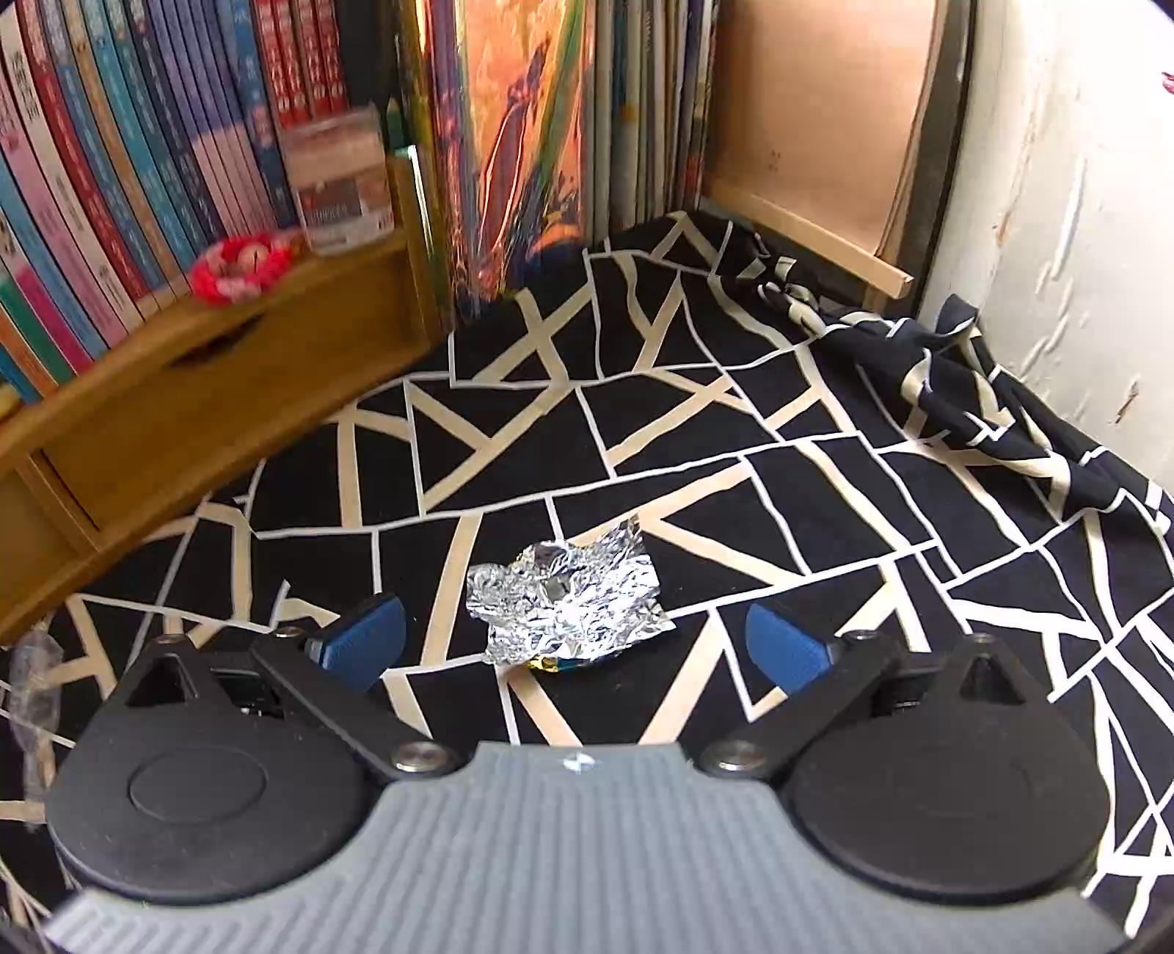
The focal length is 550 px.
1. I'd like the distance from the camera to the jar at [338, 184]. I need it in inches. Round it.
8 in
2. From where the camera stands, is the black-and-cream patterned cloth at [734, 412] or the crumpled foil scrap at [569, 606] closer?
the crumpled foil scrap
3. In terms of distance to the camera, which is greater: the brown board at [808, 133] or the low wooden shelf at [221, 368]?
the brown board
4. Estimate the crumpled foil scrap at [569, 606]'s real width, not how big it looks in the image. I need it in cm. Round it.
6 cm
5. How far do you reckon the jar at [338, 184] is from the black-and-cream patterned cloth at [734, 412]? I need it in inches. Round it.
9 in
